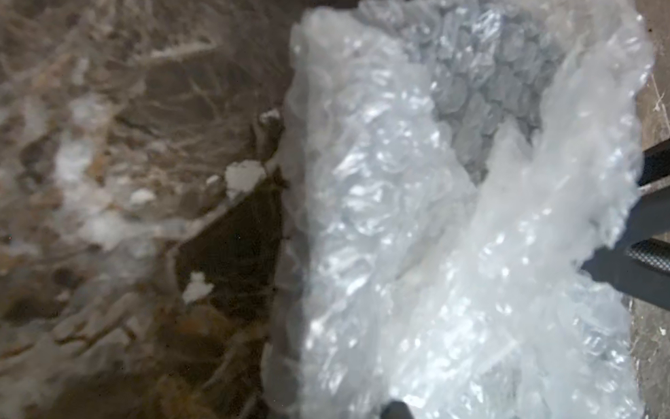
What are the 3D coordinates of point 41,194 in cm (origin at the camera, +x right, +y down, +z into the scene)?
(-4.8, -0.2, 7.4)

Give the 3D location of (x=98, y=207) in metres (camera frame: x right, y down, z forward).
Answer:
(-0.041, -0.001, 0.079)

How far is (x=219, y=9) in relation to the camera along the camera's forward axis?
3.65 inches

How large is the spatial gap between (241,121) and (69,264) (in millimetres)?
41

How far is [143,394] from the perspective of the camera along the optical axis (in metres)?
0.085

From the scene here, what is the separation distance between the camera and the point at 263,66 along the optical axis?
100 millimetres

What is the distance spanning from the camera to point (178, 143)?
0.088 meters

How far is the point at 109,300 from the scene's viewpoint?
81mm

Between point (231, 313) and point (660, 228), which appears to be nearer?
point (231, 313)

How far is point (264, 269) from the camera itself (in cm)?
10.1

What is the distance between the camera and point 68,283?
0.077 m

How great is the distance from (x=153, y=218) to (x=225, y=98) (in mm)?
27

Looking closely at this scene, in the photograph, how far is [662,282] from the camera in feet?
0.443

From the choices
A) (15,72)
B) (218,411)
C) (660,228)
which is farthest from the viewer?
(660,228)

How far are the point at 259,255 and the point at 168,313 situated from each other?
0.021 meters

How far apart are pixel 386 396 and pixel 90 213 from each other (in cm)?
6.0

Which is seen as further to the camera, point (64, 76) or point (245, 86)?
point (245, 86)
